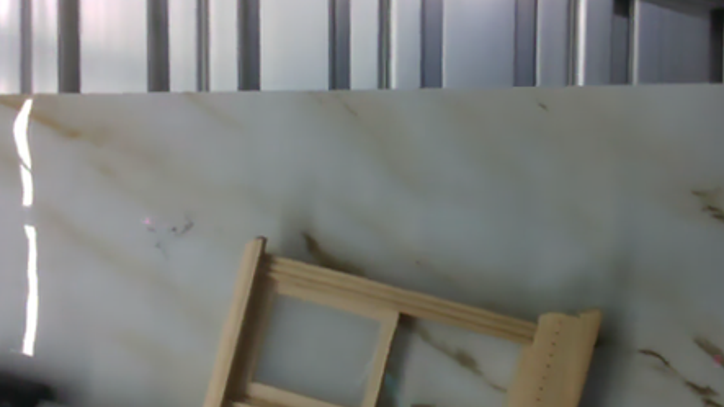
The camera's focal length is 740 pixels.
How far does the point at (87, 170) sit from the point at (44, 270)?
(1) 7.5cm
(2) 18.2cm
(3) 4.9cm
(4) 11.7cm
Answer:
(3)
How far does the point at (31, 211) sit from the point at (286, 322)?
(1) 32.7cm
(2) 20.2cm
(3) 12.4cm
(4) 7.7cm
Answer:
(3)
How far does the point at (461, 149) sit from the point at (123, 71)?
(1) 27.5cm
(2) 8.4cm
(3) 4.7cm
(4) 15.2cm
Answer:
(4)
